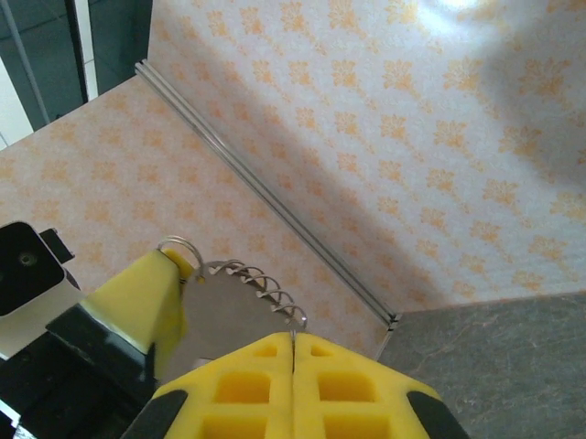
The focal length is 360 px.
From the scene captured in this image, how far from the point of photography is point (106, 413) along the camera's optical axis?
17.4 cm

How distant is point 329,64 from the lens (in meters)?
0.599

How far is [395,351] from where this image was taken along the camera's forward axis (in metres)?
0.837

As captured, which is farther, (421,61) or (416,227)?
(416,227)

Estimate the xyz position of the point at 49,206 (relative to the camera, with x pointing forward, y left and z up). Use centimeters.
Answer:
(74.4, 51.8, 2.1)

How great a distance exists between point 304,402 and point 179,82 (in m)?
0.953

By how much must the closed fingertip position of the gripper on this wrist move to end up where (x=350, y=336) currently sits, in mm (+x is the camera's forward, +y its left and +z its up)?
(861, -143, -285)

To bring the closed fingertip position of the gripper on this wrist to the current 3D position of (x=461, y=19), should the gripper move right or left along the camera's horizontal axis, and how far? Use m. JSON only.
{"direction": "right", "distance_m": 0.205}

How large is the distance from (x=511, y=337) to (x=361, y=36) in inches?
22.21

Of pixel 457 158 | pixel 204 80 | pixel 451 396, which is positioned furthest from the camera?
pixel 204 80

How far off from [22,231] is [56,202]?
0.666 meters

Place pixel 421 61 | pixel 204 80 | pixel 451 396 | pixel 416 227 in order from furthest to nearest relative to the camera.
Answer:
pixel 204 80 → pixel 416 227 → pixel 451 396 → pixel 421 61

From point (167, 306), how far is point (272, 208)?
0.812 metres

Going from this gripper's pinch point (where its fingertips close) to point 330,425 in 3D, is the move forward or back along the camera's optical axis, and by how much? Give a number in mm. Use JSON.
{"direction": "back", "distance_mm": 36}

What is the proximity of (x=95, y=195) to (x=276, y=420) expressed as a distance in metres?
0.860

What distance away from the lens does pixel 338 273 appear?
979mm

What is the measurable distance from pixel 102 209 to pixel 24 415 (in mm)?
714

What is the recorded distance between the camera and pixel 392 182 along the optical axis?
0.689 meters

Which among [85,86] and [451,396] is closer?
[451,396]

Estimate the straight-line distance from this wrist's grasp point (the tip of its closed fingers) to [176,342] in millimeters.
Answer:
84

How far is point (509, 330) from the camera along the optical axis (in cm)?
63.5

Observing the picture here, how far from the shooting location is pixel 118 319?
146 mm

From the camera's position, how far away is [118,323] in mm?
146

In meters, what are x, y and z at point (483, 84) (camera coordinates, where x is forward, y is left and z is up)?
(0.475, -0.250, 0.177)

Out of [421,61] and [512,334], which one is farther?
[512,334]

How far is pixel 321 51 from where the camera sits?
1.935 feet

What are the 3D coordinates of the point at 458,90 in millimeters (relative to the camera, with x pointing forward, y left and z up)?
(499, -227, 178)
